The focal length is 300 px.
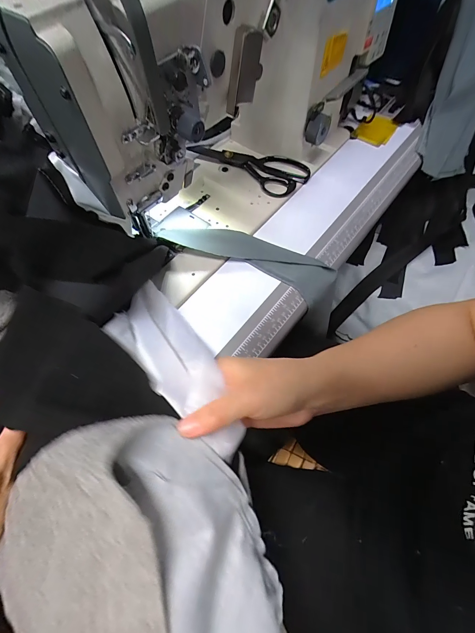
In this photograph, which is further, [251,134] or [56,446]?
[251,134]

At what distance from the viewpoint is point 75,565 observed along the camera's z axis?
0.186 m

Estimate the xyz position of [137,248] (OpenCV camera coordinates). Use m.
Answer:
(-0.118, -0.080, 0.353)

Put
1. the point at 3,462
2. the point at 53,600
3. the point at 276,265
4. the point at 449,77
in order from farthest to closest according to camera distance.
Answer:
the point at 449,77 > the point at 276,265 > the point at 3,462 > the point at 53,600

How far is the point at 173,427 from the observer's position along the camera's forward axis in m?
0.225

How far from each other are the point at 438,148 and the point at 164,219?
463 mm

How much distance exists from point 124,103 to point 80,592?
1.120 ft

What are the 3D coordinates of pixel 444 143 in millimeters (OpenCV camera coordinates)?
(342, -286, 493)

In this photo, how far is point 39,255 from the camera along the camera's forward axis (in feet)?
0.886

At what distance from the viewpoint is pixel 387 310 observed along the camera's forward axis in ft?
1.923

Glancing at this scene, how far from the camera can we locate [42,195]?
31.0 cm

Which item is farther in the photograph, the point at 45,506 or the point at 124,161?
the point at 124,161

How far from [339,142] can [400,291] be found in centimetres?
29.0

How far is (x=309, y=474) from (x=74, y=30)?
0.556m

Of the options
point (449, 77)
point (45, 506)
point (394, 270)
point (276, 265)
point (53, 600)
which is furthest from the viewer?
point (394, 270)

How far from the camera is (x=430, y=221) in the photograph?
0.612 meters

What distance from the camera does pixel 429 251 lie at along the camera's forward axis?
0.574 meters

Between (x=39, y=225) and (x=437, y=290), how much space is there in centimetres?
63.0

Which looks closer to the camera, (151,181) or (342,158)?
(151,181)

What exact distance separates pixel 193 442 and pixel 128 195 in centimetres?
24.0

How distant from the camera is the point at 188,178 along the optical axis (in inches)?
13.88

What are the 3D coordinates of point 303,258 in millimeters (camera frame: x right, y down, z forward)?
(85, -75, 385)

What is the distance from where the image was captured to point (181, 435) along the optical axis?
0.224m
